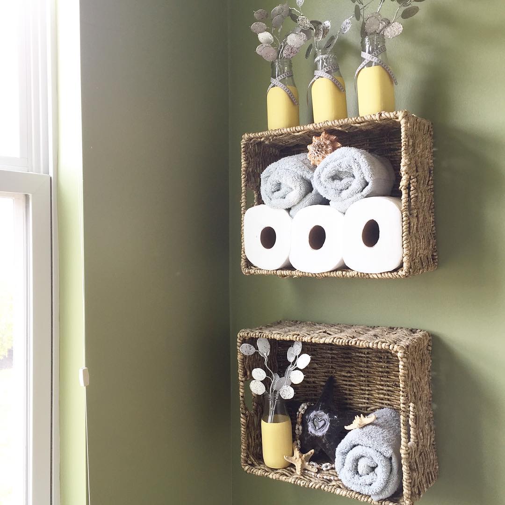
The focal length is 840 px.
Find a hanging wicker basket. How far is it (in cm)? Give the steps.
Pixel: (371, 138)
Opposite edges: (242, 153), (431, 195)
Size in pixels = sqrt((431 - 242)^2 + (195 - 153)^2) = 194 px
Actual size ≈ 31.9 cm
Distance from the camera = focal length * actual size / size in pixels = 840 * 31.9 / 194 = 138.1 cm
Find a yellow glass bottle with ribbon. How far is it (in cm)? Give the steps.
Pixel: (374, 77)
Opposite edges: (373, 34), (376, 112)
Size in pixels = sqrt((376 - 373)^2 + (112 - 34)^2) = 78 px
Actual size ≈ 12.5 cm
Distance from the camera = focal length * actual size / size in pixels = 840 * 12.5 / 78 = 134.6 cm
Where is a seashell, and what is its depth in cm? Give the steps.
Pixel: (322, 147)
Opposite edges: (310, 163), (333, 135)
Size in pixels = sqrt((333 - 310)^2 + (163 - 135)^2) = 36 px
Actual size ≈ 6.0 cm
Distance from the camera = focal length * actual size / size in pixels = 840 * 6.0 / 36 = 140.0 cm
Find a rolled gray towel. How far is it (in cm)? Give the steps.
Pixel: (353, 176)
Opposite edges: (313, 181), (393, 172)
Size in pixels = sqrt((393 - 313)^2 + (181 - 172)^2) = 81 px
Actual size ≈ 12.9 cm
Distance from the camera = focal length * actual size / size in pixels = 840 * 12.9 / 81 = 133.8 cm
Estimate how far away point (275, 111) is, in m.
1.446
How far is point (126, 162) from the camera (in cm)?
143.1
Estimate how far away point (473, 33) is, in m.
1.371
